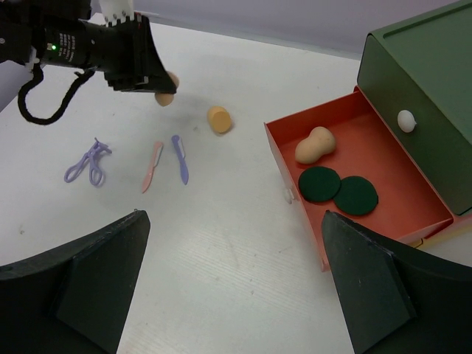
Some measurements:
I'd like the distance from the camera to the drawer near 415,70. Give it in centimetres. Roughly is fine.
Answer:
The drawer near 415,70 sits about 26 centimeters away.
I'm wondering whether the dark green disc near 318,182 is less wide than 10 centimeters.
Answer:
yes
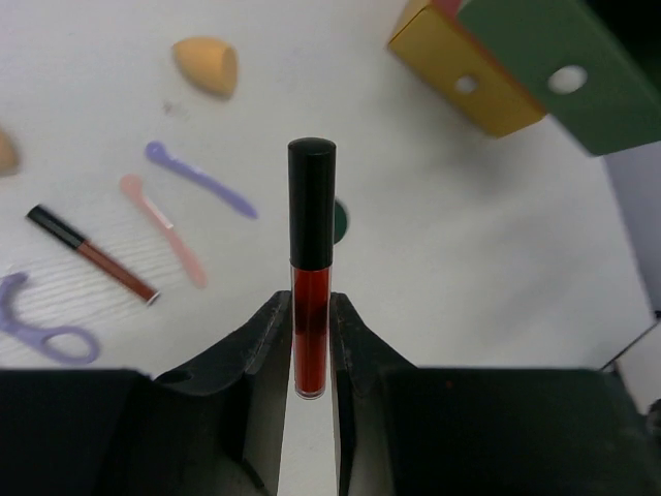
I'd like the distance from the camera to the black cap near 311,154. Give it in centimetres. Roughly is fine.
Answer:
The black cap near 311,154 sits about 10 centimeters away.
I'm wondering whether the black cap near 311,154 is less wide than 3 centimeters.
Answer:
yes
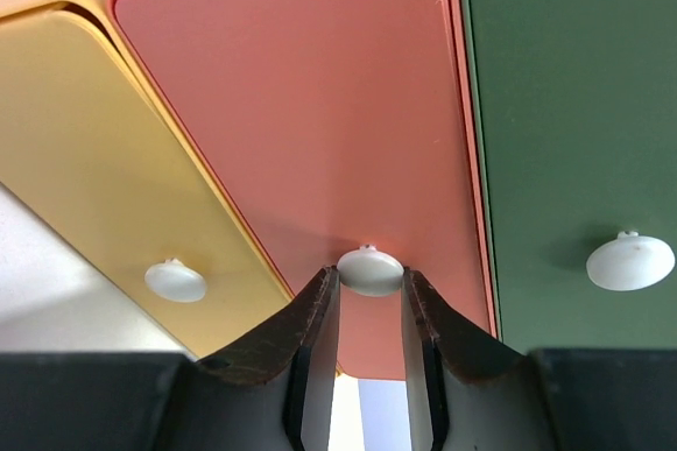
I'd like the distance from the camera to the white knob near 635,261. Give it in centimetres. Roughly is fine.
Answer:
The white knob near 635,261 sits about 12 centimeters away.
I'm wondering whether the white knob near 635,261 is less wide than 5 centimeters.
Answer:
yes
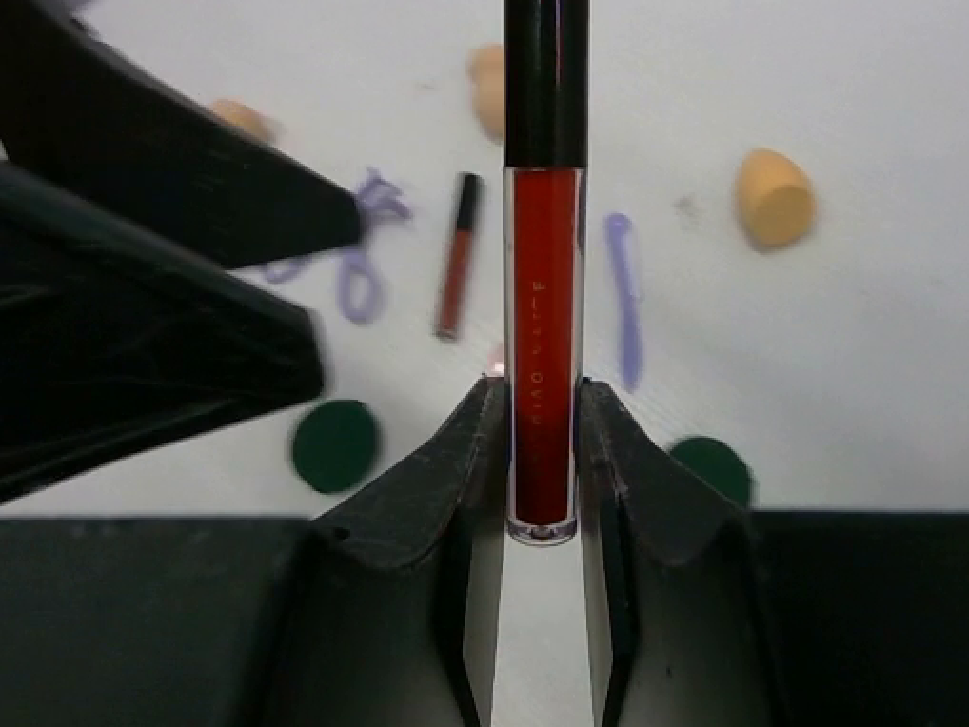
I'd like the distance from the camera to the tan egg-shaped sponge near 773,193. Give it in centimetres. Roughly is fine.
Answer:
The tan egg-shaped sponge near 773,193 sits about 40 centimeters away.
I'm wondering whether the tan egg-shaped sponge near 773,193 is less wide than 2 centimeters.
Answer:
no
